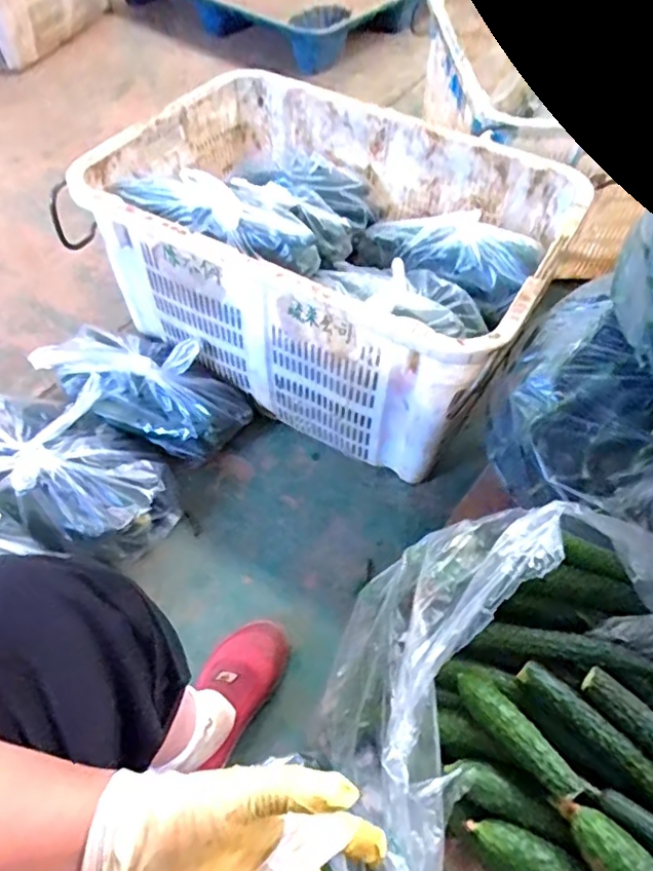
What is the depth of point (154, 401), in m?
0.908
